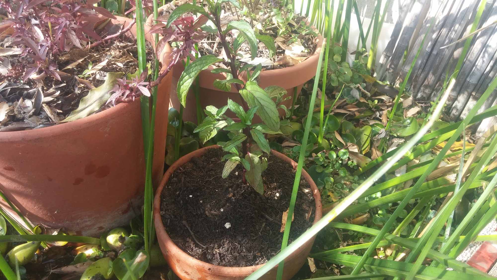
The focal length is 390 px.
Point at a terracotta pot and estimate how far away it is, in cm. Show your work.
Location: (264, 81)
Opposite edges: (172, 93), (315, 72)
Apparent size = sqrt((315 - 172)**2 + (93 - 72)**2) = 145 px
True size ~ 22.0 cm
Depth = focal length * true size / apparent size = 390 * 22.0 / 145 = 59.2 cm
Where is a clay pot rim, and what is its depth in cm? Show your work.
Location: (263, 73)
Opposite edges: (145, 24), (317, 64)
Apparent size = sqrt((317 - 145)**2 + (64 - 24)**2) = 177 px
True size ~ 26.2 cm
Depth = focal length * true size / apparent size = 390 * 26.2 / 177 = 57.7 cm
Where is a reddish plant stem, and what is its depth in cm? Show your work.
Location: (235, 76)
Opposite edges: (216, 13), (246, 154)
Apparent size = sqrt((246 - 216)**2 + (154 - 13)**2) = 144 px
True size ~ 15.6 cm
Depth = focal length * true size / apparent size = 390 * 15.6 / 144 = 42.2 cm
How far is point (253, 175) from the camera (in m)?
0.448
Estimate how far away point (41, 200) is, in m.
0.451
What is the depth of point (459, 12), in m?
0.693
